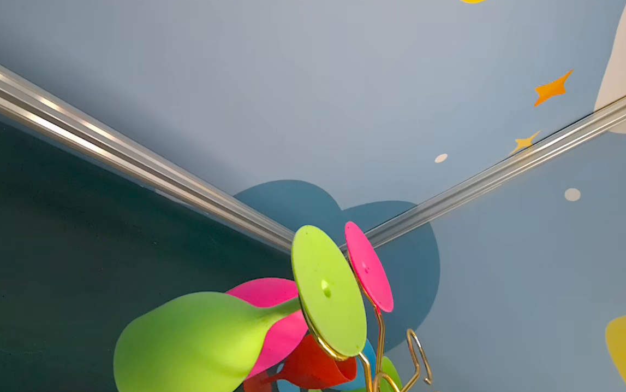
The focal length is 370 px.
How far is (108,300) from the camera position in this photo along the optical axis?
394mm

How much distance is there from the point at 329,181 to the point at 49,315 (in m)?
0.51

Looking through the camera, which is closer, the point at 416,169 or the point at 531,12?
the point at 531,12

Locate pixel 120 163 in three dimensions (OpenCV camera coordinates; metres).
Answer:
(-0.246, -0.036, 0.450)

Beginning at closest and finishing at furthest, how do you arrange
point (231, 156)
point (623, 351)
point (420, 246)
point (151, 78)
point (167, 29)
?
point (167, 29) → point (151, 78) → point (231, 156) → point (623, 351) → point (420, 246)

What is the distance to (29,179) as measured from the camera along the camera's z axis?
0.38 metres

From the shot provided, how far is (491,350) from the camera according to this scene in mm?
780

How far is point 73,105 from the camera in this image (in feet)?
1.31

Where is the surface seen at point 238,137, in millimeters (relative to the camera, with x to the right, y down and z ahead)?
(-116, -78, 560)

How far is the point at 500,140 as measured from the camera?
2.612 feet

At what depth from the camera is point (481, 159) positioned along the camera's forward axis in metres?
0.83

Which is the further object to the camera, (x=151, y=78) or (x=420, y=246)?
(x=420, y=246)

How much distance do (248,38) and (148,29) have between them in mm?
108

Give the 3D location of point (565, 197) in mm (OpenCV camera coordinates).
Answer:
(501, 12, 817)

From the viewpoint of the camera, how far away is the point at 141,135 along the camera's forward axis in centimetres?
49.9

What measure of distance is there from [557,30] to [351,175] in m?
0.35

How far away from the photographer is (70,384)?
1.036 ft

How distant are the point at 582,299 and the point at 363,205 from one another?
1.447 feet

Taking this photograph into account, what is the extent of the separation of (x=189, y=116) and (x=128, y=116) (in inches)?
3.06

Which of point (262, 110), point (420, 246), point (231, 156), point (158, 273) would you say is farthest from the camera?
point (420, 246)

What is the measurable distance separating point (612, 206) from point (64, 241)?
931 mm

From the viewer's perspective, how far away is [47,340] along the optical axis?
31.7 centimetres

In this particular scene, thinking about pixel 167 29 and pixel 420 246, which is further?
pixel 420 246
